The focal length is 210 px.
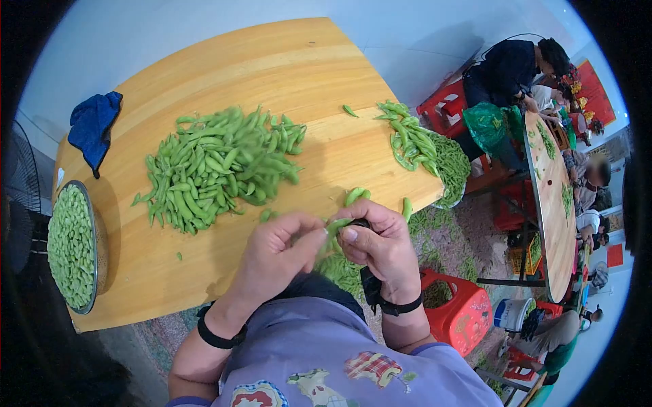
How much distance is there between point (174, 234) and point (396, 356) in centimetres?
36.9

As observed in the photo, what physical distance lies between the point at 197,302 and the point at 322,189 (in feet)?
0.88

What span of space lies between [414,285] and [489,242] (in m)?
1.58

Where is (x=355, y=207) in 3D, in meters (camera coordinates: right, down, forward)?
(0.035, 0.004, 0.214)

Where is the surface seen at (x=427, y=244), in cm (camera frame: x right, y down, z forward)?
(63.5, 24.8, 112.5)

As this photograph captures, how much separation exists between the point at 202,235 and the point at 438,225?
4.196 feet

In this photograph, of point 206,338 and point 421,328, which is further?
point 421,328

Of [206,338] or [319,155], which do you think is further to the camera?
[319,155]

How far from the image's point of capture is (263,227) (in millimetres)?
199

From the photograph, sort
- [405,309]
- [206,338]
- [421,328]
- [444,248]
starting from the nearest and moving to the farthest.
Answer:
[206,338]
[405,309]
[421,328]
[444,248]

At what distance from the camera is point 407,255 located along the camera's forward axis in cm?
20.1

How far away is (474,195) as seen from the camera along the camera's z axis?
4.180 feet

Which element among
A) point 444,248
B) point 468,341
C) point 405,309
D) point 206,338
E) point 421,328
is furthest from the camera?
point 444,248

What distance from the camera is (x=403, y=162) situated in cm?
35.7

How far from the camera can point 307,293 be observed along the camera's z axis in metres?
0.44

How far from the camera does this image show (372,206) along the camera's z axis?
0.21 m

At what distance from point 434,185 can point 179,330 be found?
48.9 centimetres

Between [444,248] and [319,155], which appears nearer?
[319,155]

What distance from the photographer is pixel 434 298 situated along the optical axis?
40.43 inches

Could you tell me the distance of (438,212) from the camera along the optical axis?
3.892ft

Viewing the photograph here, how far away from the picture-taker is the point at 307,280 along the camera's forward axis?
1.477 feet

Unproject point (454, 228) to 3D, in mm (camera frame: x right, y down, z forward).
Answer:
(881, 170, 1186)

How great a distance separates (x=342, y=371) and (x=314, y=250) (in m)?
0.16
